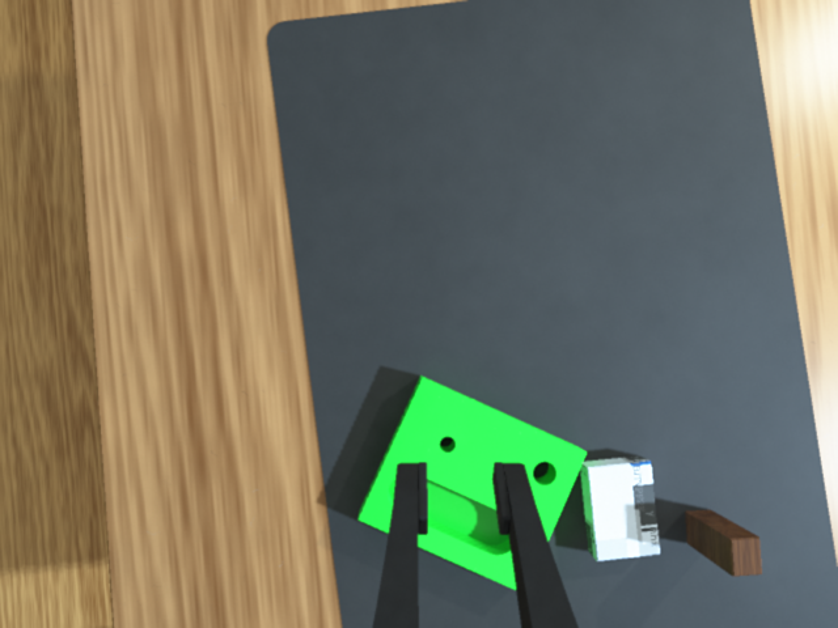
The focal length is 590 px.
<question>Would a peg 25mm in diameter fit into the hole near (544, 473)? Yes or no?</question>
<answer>no</answer>
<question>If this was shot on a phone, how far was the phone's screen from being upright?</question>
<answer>87 degrees</answer>
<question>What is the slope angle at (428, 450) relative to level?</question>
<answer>0 degrees</answer>
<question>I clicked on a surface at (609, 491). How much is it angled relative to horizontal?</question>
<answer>0 degrees</answer>
